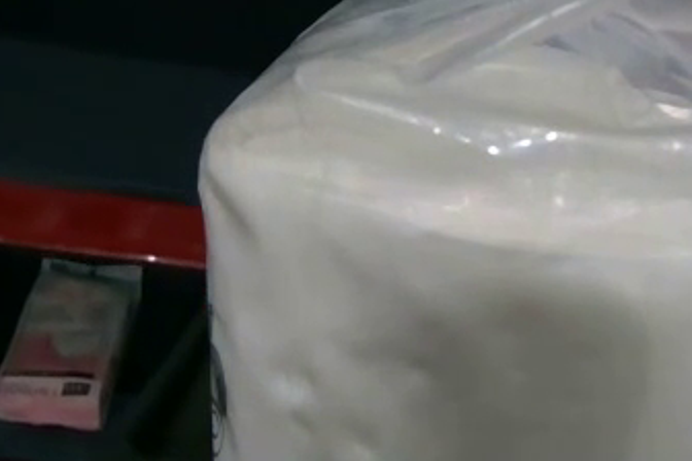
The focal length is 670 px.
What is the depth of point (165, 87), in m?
0.458
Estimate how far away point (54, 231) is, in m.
0.391
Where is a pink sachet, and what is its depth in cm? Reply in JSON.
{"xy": [52, 383], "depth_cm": 71.0}
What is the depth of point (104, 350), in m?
0.741
